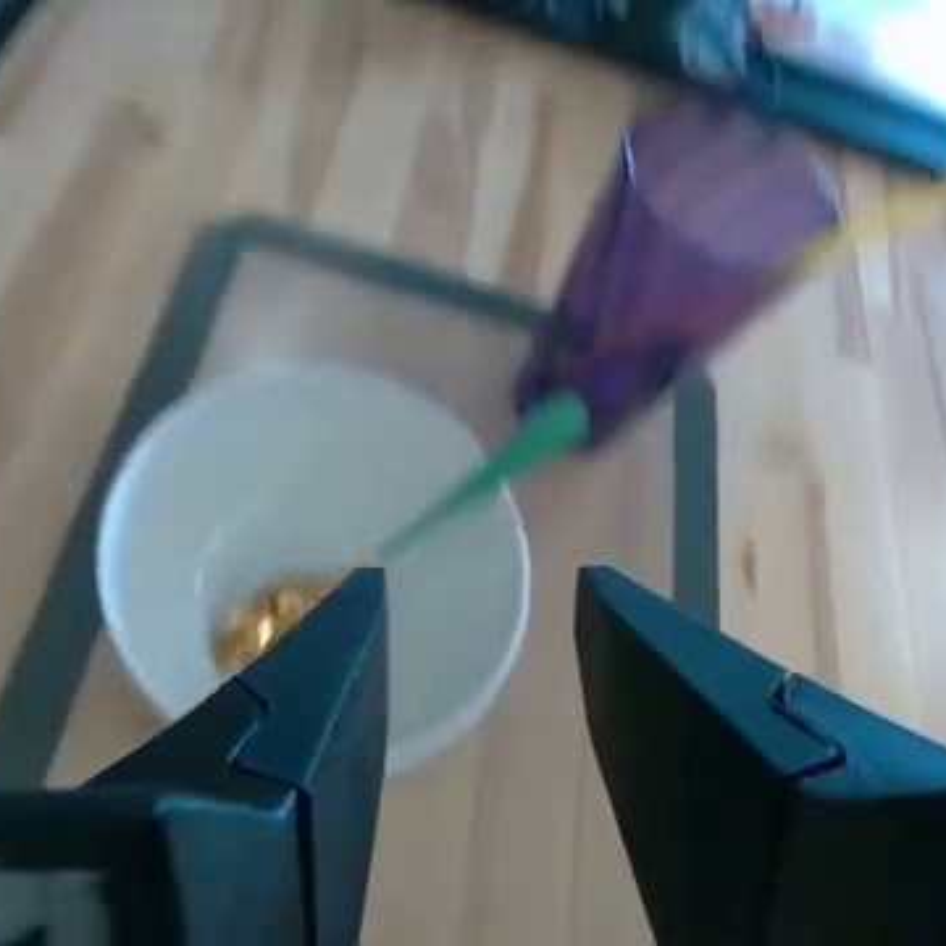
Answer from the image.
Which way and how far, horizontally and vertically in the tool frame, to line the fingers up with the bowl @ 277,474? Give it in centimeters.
left: 7.0 centimeters / down: 7.0 centimeters
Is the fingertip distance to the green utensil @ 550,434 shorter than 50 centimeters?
yep
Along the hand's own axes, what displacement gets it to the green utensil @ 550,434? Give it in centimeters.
right: 3.8 centimeters / down: 4.6 centimeters / forward: 21.1 centimeters
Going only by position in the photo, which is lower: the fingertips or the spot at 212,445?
the fingertips
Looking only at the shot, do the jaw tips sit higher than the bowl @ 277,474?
nope
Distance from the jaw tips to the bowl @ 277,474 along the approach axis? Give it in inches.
approximately 9.1 inches
